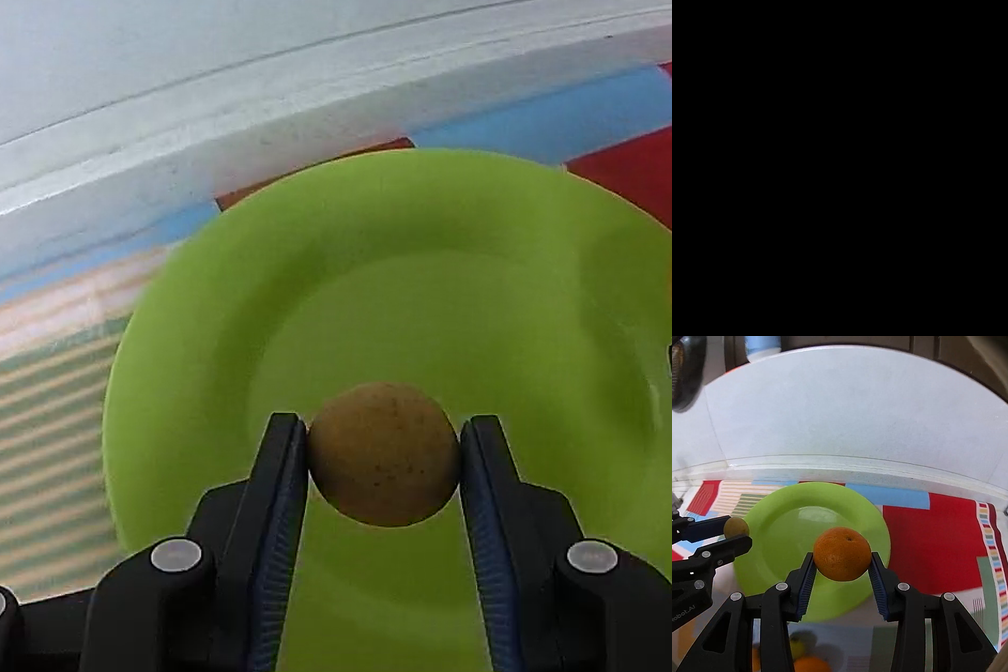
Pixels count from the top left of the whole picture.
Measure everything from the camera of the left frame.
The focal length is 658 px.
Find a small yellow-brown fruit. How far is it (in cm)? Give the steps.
Position in the image: (385, 453)
Edges: (309, 455), (458, 455)
Apparent size = 458 - 309 = 149 px
True size ~ 2.5 cm
Distance = focal length * true size / apparent size = 658 * 2.5 / 149 = 11.0 cm
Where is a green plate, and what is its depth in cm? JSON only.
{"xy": [444, 290], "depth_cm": 23.7}
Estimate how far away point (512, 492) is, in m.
0.089
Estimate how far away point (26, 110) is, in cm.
20.5
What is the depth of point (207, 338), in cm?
21.1
